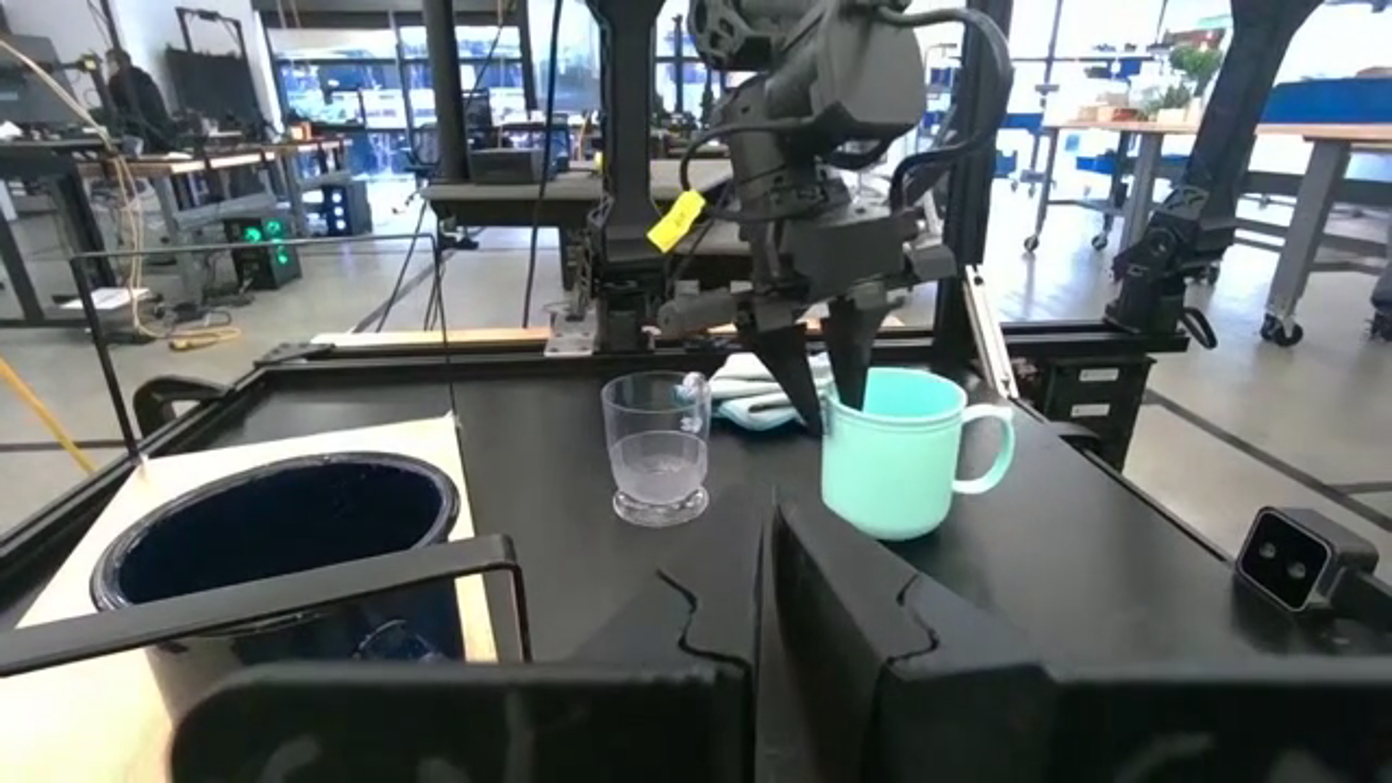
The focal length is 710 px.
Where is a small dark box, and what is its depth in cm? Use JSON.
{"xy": [1284, 553], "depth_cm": 38.1}
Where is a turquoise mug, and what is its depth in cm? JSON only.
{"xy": [897, 453], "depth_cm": 41.0}
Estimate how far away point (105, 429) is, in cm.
242.7
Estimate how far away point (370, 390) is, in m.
0.674
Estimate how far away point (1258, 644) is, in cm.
35.5
